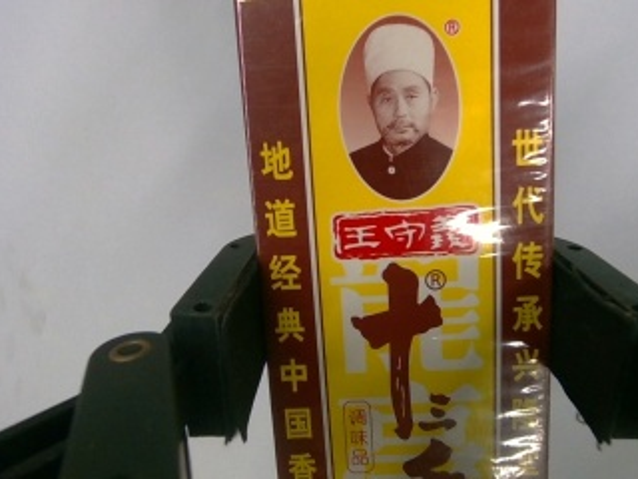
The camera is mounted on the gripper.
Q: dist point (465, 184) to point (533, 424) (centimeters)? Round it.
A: About 5cm.
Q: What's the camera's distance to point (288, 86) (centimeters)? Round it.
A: About 7cm.
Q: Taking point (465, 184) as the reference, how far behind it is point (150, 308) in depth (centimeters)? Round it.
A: About 14cm.
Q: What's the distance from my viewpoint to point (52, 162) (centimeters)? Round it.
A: About 24cm.
